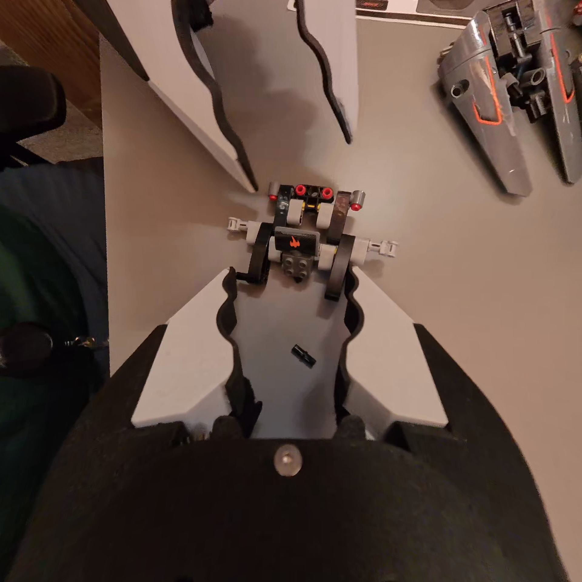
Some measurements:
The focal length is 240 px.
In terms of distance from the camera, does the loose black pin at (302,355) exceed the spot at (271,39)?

no

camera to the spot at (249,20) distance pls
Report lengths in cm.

18.0

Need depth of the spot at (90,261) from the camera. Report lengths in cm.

23.1

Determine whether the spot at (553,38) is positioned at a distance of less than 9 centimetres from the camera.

no

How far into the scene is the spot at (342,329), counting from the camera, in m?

0.151

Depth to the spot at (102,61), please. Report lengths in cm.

18.8

